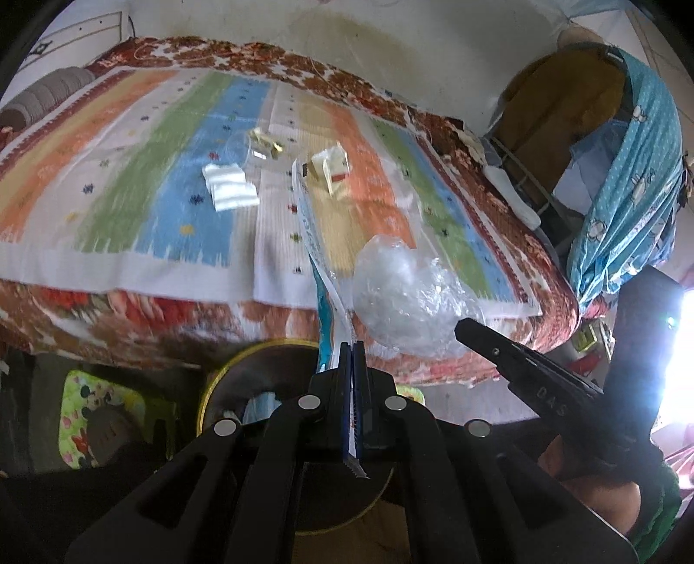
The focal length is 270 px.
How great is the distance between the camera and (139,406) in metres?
0.358

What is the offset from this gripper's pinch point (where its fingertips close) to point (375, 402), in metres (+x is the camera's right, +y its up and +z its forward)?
(0.008, -0.003, -0.049)

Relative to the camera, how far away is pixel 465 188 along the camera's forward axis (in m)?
0.884

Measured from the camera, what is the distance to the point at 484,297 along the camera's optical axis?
49.2 cm

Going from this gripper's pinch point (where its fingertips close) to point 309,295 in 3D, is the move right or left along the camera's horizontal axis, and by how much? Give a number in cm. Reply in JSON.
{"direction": "left", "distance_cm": 4.9}

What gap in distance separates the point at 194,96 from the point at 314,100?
41.3cm

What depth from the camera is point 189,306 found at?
248mm

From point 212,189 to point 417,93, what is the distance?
1283mm

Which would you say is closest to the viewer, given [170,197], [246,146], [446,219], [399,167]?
[170,197]

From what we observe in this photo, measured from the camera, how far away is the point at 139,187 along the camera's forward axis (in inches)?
10.44

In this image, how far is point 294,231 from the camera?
1.138 feet

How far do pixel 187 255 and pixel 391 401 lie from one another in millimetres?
278

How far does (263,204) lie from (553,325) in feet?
2.575

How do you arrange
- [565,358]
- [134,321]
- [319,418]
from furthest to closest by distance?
1. [565,358]
2. [134,321]
3. [319,418]

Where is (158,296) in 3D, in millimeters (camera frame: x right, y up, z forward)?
(-201, -10, 226)

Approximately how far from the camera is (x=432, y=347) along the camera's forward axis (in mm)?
183

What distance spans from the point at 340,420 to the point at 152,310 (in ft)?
0.875

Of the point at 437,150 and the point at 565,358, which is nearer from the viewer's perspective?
the point at 437,150

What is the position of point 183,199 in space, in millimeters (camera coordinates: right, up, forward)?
(-227, 118, 297)

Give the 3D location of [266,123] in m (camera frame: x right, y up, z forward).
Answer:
(-0.191, 0.366, 0.496)

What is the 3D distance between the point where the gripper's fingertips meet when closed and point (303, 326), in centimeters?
19.5

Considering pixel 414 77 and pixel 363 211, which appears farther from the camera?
pixel 414 77

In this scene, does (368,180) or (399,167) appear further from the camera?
(399,167)

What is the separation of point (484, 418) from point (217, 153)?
1404 millimetres

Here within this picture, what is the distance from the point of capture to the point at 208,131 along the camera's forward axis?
401 mm

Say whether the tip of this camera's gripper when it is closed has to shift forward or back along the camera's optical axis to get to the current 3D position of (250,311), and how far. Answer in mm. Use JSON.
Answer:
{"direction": "forward", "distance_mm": 149}

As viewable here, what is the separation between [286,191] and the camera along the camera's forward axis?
396 mm
